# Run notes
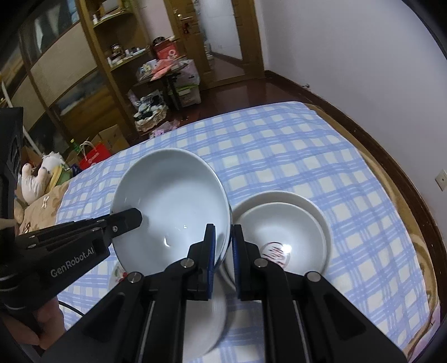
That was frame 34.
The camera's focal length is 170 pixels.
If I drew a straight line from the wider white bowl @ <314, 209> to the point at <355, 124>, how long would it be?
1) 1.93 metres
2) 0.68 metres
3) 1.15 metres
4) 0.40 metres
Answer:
3)
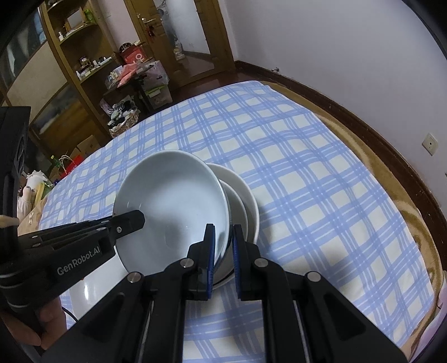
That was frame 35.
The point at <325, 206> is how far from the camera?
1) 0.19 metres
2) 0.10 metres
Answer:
1)
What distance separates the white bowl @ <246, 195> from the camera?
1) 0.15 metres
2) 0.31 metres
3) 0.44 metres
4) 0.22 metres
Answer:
1)
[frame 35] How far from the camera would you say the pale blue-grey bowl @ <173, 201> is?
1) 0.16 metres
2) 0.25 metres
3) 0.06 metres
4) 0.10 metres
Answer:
1)
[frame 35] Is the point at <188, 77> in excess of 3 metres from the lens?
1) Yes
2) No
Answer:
2)
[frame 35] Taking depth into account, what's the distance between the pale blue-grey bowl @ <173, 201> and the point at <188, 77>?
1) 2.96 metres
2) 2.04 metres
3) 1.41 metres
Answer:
2)
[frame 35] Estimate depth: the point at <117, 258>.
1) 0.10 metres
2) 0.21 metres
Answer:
2)
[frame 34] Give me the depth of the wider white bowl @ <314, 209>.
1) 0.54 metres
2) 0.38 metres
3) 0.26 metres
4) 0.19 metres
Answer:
4)
